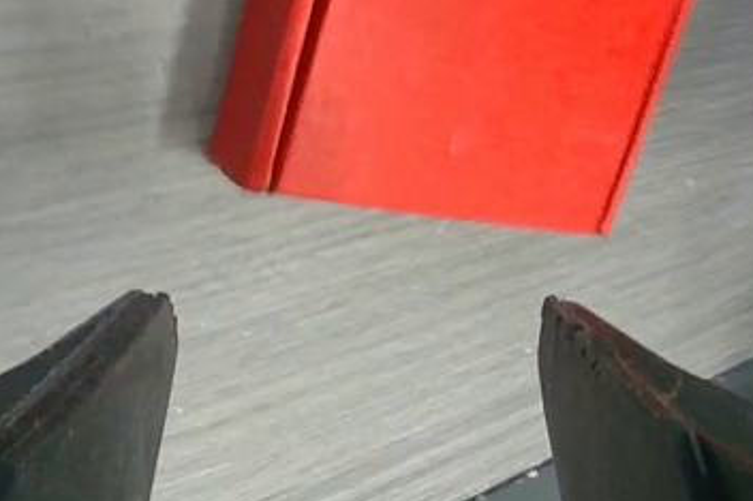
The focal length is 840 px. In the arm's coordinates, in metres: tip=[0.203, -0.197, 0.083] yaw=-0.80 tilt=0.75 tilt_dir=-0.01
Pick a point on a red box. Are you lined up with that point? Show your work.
Red box: pixel (450, 54)
Going straight down, the gripper lands at: (195, 193)
Gap right in the image ~ 0.055 m
Gap up in the image ~ 0.032 m
Image right, in the arm's axes = (cos(yaw), sin(yaw)) = (cos(-0.80), sin(-0.80)) = (0.697, -0.717)
Image up, in the arm's axes = (-sin(yaw), cos(yaw)) = (0.717, 0.697)
Move = gap right * image right + gap up * image up = 0.055 * (0.697, -0.717) + 0.032 * (0.717, 0.697) = (0.061, -0.017) m
Goal = tip + move = (0.203, -0.197) + (0.061, -0.017) = (0.264, -0.214) m
Distance to move = sqrt(0.061**2 + (-0.017)**2) = 0.063 m
Lined up (within 0.02 m)? 0.063 >= 0.02, so no
